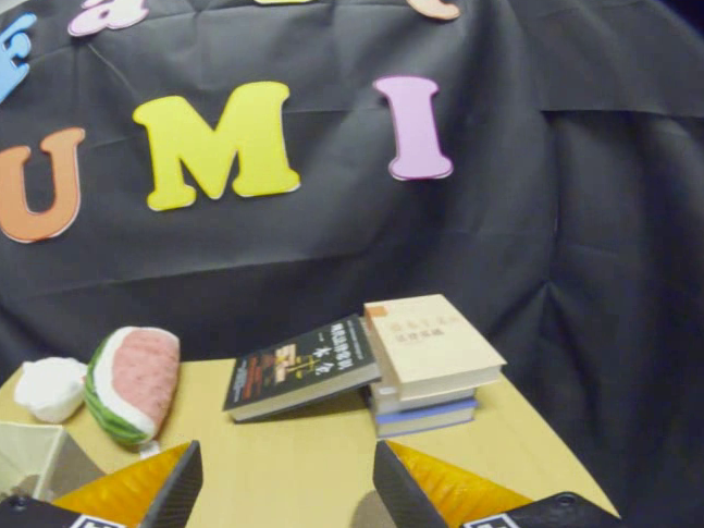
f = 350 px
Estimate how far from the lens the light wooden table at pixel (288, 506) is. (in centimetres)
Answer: 32.9 cm
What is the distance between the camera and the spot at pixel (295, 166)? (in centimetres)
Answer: 75.8 cm
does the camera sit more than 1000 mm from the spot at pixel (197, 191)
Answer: No
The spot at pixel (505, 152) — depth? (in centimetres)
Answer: 85.6 cm
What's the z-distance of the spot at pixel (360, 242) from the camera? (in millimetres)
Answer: 832 mm
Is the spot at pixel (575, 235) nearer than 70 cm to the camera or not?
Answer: No
